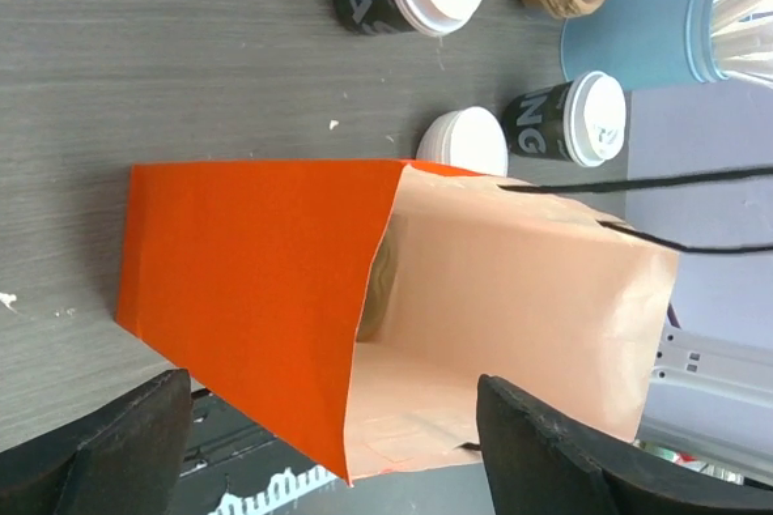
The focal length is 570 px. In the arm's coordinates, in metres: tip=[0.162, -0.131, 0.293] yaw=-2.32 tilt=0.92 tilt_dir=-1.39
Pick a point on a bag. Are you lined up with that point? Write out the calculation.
Bag: pixel (527, 298)
Spot straight below the gripper: (67, 273)
Offset right in the image ≈ 0.221 m
Offset up in the image ≈ -0.013 m
Image right, in the arm's axes = (cos(yaw), sin(yaw)) = (cos(-2.32), sin(-2.32)) = (-0.681, -0.732)
Image up, in the arm's axes = (-sin(yaw), cos(yaw)) = (0.732, -0.681)
Move = offset right · image right + offset up · image up = 0.221 · (-0.681, -0.732) + (-0.013) · (0.732, -0.681) = (-0.160, -0.153) m
Target = tip + move = (0.162, -0.131) + (-0.160, -0.153) = (0.002, -0.284) m
Distance to move = √((-0.160)² + (-0.153)²) = 0.221 m
Lined up (within 0.02 m)? 0.221 ≥ 0.02, so no
